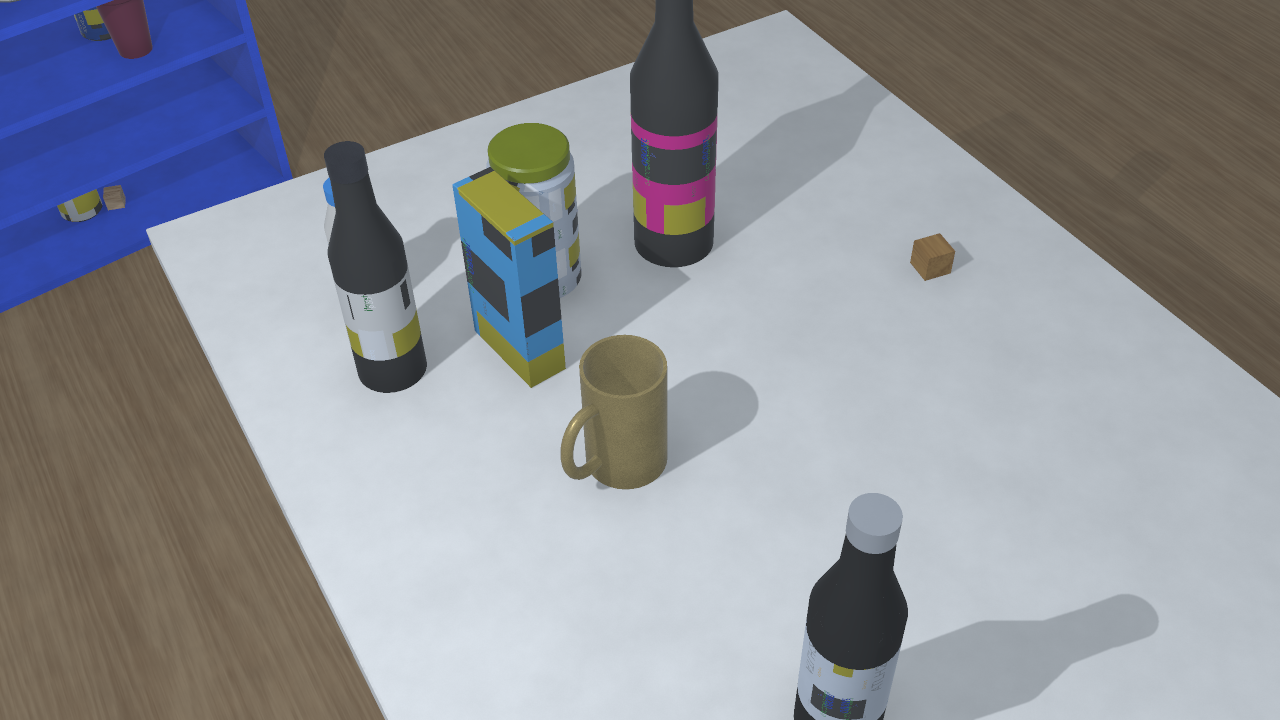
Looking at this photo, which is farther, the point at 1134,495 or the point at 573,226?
the point at 573,226

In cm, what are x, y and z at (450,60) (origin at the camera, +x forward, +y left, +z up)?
(275.0, 40.3, 63.7)

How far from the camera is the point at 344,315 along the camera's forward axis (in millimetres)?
1058

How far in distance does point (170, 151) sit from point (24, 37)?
309mm

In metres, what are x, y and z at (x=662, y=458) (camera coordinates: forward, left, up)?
(1.029, -0.018, -0.078)

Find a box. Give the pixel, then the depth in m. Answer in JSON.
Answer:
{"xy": [511, 275], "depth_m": 1.025}

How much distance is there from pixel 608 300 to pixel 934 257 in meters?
0.299

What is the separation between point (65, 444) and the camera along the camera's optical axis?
202.1 cm

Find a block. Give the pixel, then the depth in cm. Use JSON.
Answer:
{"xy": [932, 256], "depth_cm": 117.5}

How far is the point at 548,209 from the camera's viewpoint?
1.100 m

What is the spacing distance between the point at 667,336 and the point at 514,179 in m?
0.196

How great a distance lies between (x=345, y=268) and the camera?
100.9 cm

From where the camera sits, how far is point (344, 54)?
2.774 m

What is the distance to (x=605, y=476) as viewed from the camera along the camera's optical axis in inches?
40.36

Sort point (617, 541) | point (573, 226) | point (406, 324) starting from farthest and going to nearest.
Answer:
point (573, 226) → point (406, 324) → point (617, 541)

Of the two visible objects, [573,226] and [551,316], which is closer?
[551,316]

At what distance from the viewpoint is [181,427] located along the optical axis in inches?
80.39

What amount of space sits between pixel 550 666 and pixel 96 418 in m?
1.397

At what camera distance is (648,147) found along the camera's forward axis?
1122 mm
